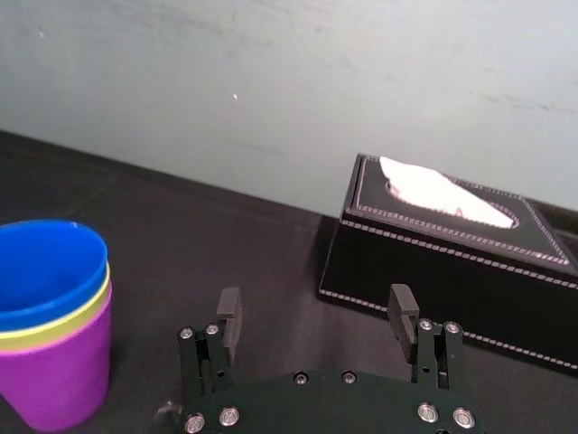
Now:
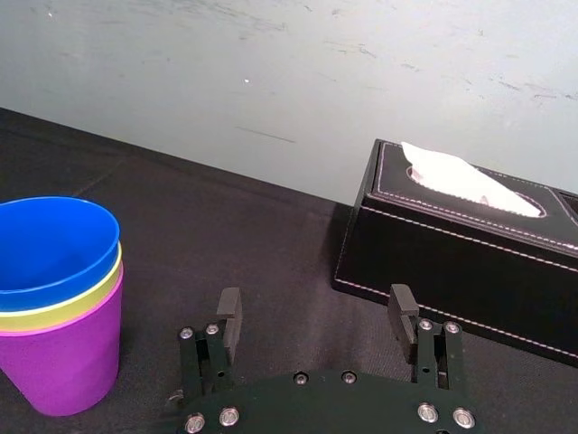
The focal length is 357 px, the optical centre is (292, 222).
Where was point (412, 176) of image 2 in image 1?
[390, 191]
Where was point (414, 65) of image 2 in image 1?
[397, 79]
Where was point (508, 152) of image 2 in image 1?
[490, 161]
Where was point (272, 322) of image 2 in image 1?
[258, 334]
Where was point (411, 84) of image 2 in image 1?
[394, 97]
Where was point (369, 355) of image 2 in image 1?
[353, 364]
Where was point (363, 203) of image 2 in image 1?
[343, 218]
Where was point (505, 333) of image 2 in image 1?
[483, 339]
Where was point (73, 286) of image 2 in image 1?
[64, 307]
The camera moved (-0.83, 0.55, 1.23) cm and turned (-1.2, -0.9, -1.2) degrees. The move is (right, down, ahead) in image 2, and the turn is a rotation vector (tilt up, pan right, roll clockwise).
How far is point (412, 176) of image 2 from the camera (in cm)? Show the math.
In image 1: (390, 191)
Lens distortion: small
Corrected for the turn = (390, 191) rotated by (1.2, 0.9, 1.2) degrees = (397, 185)
Shift in x = 397 − 412 = -15 px
Pixels from centre = 397 − 292 = 105 px
Depth = (focal length × move right − pixels from centre × move ahead) / shift = (357 × (-0.83) − 105 × 1.23) / (-15) = (-296.31 − 129.15) / (-15) = -425.46 / (-15) = 28.4 cm
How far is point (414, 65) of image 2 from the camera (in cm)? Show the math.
In image 1: (397, 79)
Lens distortion: small
Corrected for the turn = (397, 79) rotated by (1.2, 0.9, 1.2) degrees = (407, 72)
Shift in x = 407 − 414 = -7 px, too small to triangulate
Estimated depth ≈ 55.7 cm
